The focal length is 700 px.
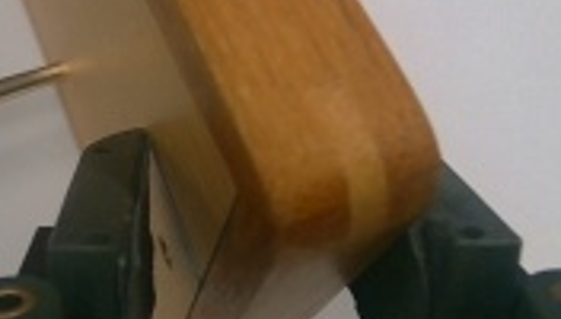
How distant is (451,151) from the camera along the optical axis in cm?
22.4

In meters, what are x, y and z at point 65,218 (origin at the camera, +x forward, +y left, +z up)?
(0.076, 0.024, -0.007)

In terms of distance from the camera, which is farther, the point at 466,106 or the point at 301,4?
the point at 466,106

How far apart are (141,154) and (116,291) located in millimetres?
26

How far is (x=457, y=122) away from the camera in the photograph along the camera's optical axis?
0.752 feet

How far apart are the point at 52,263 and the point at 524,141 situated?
0.623 feet

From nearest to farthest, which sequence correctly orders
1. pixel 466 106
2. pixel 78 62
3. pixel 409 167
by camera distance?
1. pixel 409 167
2. pixel 78 62
3. pixel 466 106

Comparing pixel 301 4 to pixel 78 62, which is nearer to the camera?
pixel 301 4

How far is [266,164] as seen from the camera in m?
0.07

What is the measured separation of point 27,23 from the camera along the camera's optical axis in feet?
0.70

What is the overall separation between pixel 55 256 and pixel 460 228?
43 mm

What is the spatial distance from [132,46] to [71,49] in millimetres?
77

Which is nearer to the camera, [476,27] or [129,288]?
[129,288]

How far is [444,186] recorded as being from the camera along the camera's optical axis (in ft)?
0.28

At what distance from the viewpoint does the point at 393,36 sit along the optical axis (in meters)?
0.24

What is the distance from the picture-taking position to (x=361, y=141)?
7.0cm

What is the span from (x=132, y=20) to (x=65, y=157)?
12.0 centimetres

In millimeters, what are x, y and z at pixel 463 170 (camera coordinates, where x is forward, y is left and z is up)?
(223, -55, -3)

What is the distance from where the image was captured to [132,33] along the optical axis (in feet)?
0.29

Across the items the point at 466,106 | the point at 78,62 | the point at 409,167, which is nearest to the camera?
the point at 409,167

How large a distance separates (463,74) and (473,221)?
0.17 m

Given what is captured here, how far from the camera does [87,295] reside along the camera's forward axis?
71 millimetres

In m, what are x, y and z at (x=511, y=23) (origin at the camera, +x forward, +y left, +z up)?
(0.249, -0.078, 0.047)
